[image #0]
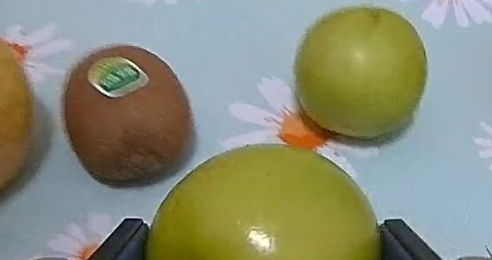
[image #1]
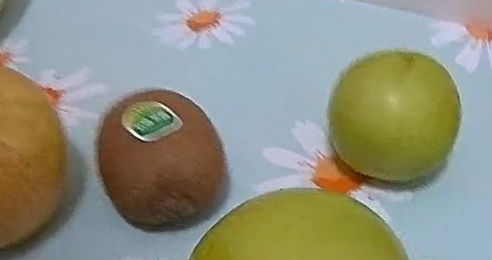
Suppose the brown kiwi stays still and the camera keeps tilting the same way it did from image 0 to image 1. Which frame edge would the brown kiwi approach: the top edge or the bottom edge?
the bottom edge

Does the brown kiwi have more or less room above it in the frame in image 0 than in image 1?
less

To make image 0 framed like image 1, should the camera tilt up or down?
up

